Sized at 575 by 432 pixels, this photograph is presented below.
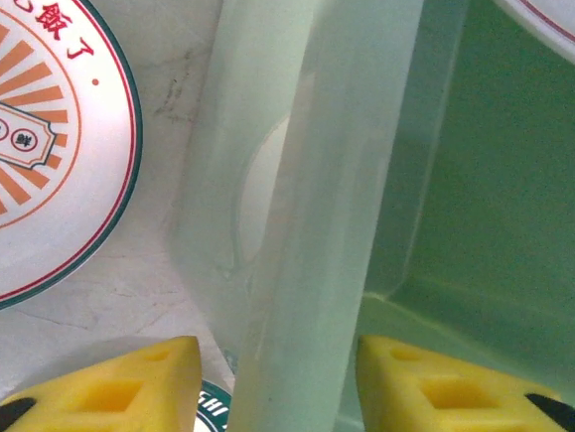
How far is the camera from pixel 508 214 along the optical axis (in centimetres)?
28.7

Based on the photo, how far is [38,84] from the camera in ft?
0.619

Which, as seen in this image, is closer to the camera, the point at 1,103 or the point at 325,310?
the point at 325,310

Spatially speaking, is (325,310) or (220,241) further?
(220,241)

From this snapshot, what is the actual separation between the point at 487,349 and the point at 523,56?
8.55 inches

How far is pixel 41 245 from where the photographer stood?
199 mm

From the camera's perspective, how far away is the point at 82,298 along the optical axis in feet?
0.701

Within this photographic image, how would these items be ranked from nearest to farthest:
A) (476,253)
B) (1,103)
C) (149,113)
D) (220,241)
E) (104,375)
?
(104,375)
(1,103)
(149,113)
(220,241)
(476,253)

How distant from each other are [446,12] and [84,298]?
0.344m

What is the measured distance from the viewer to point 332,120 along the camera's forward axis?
7.1 centimetres

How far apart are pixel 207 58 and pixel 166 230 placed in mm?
107

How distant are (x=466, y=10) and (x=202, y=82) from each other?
25.3 centimetres

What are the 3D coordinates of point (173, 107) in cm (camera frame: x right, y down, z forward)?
(-6.7, -6.4, 22.5)

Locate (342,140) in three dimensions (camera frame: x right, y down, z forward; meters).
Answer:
(0.010, -0.014, 0.071)

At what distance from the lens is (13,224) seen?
0.192m

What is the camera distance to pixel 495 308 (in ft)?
0.927

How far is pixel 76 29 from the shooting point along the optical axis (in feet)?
0.613

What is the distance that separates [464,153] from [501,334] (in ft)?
0.466

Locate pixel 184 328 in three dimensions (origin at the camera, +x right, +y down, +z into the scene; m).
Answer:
(-0.065, 0.071, 0.244)

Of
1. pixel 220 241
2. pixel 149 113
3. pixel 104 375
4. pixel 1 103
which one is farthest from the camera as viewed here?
pixel 220 241

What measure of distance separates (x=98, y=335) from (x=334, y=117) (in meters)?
0.208

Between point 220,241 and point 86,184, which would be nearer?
point 86,184

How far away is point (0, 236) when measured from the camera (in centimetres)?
19.0
